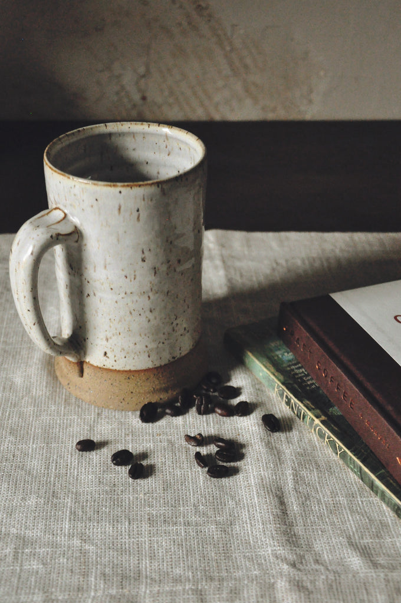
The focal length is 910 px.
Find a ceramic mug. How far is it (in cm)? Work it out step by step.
Pixel: (121, 262)
Opposite edges: (118, 407), (123, 122)
Size in the image = √((123 - 118)² + (407 - 122)²) = 285 px
Physical size ≈ 15.0 cm
Depth = focal length · physical size / size in the image = 910 · 15.0 / 285 = 47.9 cm
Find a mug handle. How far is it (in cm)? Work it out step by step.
Pixel: (29, 271)
Opposite edges: (40, 214), (45, 351)
Size in the image = √((45 - 40)² + (351 - 214)²) = 137 px
Physical size ≈ 6.9 cm
Depth = focal length · physical size / size in the image = 910 · 6.9 / 137 = 45.8 cm
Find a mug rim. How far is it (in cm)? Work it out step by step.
Pixel: (122, 128)
Opposite edges: (43, 152), (205, 148)
Size in the image = √((205 - 43)² + (152 - 148)²) = 162 px
Physical size ≈ 8.6 cm
Depth = focal length · physical size / size in the image = 910 · 8.6 / 162 = 48.3 cm
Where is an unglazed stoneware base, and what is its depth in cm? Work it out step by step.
Pixel: (131, 381)
Opposite edges: (64, 386), (204, 374)
Size in the image = √((204 - 64)² + (386 - 374)²) = 141 px
Physical size ≈ 7.8 cm
Depth = focal length · physical size / size in the image = 910 · 7.8 / 141 = 50.3 cm
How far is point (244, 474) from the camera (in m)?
0.47
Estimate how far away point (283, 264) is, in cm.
65.5
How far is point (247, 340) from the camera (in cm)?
54.1
